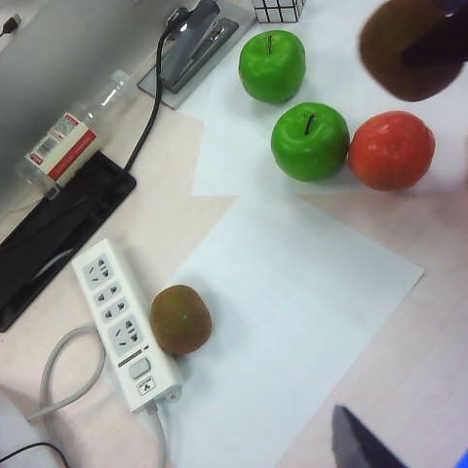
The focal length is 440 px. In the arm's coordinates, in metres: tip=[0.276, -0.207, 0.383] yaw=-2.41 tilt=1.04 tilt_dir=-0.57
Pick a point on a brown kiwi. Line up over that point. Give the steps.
Brown kiwi: pixel (401, 21)
Going straight down, the gripper lands at: (357, 457)
Gap right in the image ≈ 0.083 m
Gap up in the image ≈ 0.242 m
Image right, in the arm's axes = (cos(yaw), sin(yaw)) = (cos(-2.41), sin(-2.41)) = (-0.744, -0.668)
Image up, in the arm's axes = (-sin(yaw), cos(yaw)) = (0.668, -0.744)
Move = gap right × image right + gap up × image up = 0.083 × (-0.744, -0.668) + 0.242 × (0.668, -0.744) = (0.100, -0.235) m
Goal = tip + move = (0.276, -0.207) + (0.100, -0.235) = (0.376, -0.442) m
Length of the move = √(0.100² + (-0.235)²) = 0.255 m
Lined up to begin with (within 0.02 m)? 0.255 ≥ 0.02, so no
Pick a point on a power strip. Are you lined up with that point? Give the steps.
Power strip: pixel (149, 375)
Going straight down, the gripper lands at: (357, 457)
Gap right in the image ≈ -0.184 m
Gap up in the image ≈ 0.069 m
Image right, in the arm's axes = (cos(yaw), sin(yaw)) = (cos(-2.41), sin(-2.41)) = (-0.744, -0.668)
Image up, in the arm's axes = (-sin(yaw), cos(yaw)) = (0.668, -0.744)
Move = gap right × image right + gap up × image up = -0.184 × (-0.744, -0.668) + 0.069 × (0.668, -0.744) = (0.183, 0.072) m
Goal = tip + move = (0.276, -0.207) + (0.183, 0.072) = (0.459, -0.135) m
Length of the move = √(0.183² + 0.072²) = 0.197 m
Lined up (within 0.02 m)? 0.197 ≥ 0.02, so no
